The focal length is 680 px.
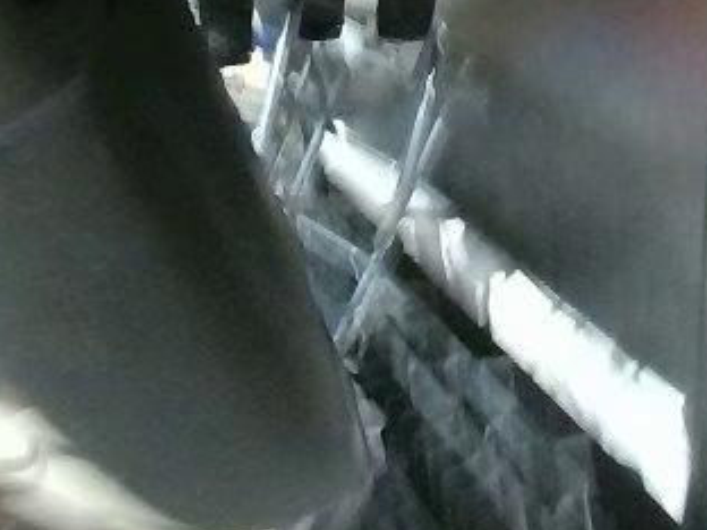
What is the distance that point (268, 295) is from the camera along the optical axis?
82mm

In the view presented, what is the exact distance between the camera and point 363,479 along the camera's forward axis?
11.5cm

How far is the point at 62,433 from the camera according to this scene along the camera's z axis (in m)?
0.082

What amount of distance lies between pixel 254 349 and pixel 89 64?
42 millimetres

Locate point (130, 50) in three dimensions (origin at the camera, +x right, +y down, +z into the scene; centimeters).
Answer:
(-1.9, -1.9, 5.6)

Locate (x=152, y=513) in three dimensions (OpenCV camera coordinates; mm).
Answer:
(-28, 34, 97)

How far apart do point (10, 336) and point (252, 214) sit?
0.095 feet

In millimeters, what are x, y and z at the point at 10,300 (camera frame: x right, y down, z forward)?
(-35, 4, 65)

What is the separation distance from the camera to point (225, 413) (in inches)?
3.35

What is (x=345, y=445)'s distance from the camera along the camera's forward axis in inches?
4.11

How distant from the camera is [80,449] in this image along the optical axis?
0.279 feet

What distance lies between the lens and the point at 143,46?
0.057 metres

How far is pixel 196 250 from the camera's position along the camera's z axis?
0.070 metres

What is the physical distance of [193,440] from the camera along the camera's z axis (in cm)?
8.6
